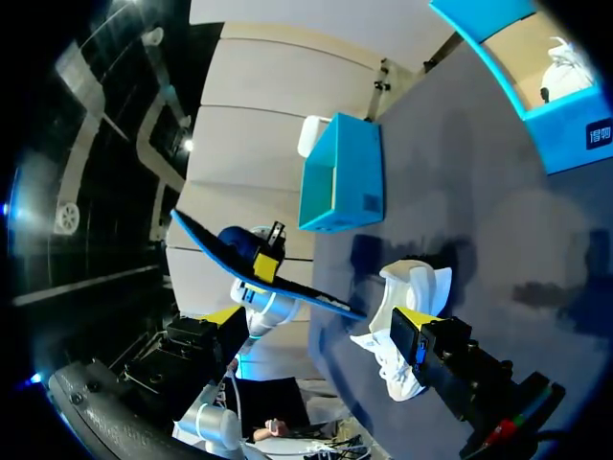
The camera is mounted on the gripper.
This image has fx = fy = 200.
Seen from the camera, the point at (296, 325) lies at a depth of 2.05 m.
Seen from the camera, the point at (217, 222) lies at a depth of 1.65 m.
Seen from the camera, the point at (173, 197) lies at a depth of 4.95 m.
